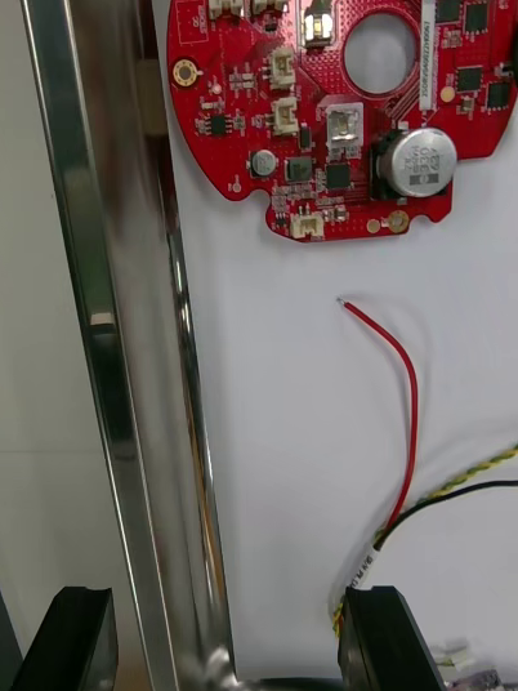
[request] Which of the surface at column 125, row 151 and the surface at column 14, row 464 is at the greater distance from the camera? Format: JSON
[reply] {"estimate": "surface at column 14, row 464"}
[request] Nearer to camera: the white label strip at pixel column 423, row 21, or the surface at column 251, row 267? Format: JSON
[reply] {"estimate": "white label strip at pixel column 423, row 21"}
[request] What's the length of the vector from the surface at column 18, row 562 to the white label strip at pixel column 423, row 21? Use centimeters. Format: JSON
[reply] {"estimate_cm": 24.3}
[request] What is the depth value of the surface at column 507, row 160? Use centimeters. Format: JSON
[reply] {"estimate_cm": 14.2}
